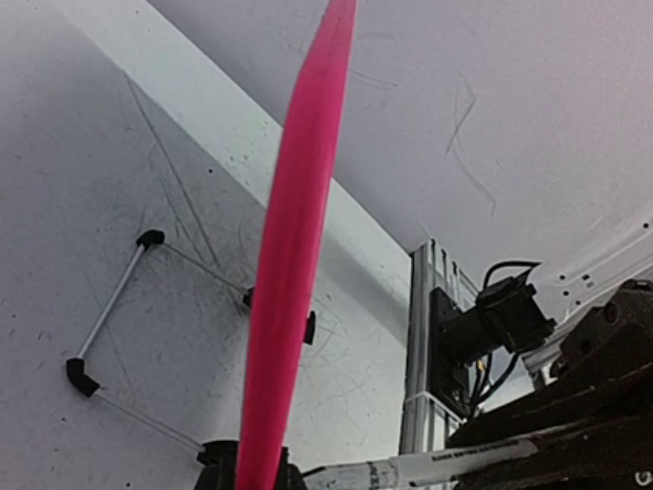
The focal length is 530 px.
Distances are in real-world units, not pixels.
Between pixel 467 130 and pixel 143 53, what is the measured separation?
436 mm

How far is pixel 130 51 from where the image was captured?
528 mm

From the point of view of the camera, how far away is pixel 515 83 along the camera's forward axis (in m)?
0.655

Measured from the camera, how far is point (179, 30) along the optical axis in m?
0.675

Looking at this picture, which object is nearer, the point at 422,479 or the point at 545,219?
the point at 422,479

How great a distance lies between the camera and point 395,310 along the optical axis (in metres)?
0.644

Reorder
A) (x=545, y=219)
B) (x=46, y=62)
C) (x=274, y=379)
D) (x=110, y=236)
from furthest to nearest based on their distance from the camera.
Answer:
(x=545, y=219)
(x=46, y=62)
(x=110, y=236)
(x=274, y=379)

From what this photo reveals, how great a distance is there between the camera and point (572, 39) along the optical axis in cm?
61.1

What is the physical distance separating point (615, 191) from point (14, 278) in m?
0.763

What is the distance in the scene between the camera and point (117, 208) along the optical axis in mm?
392

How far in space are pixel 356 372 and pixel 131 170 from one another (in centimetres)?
28.8

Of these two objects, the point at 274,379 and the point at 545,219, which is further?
the point at 545,219

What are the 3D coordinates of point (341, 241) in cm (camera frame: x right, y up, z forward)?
(1.8, 0.5, 64.1)

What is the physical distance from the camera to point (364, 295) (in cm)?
61.2

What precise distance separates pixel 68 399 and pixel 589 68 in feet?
2.296

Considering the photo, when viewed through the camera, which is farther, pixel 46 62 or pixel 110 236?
pixel 46 62

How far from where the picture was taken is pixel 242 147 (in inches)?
23.19

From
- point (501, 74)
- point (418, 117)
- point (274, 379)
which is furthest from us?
point (418, 117)

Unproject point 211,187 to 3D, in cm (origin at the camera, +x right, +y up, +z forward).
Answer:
(-11.2, 5.6, 50.1)

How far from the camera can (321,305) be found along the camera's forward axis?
0.532 m

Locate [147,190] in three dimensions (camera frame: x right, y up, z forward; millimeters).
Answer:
(-153, 47, 430)

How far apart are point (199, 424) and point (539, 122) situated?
1.925ft

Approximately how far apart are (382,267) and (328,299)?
16.1cm
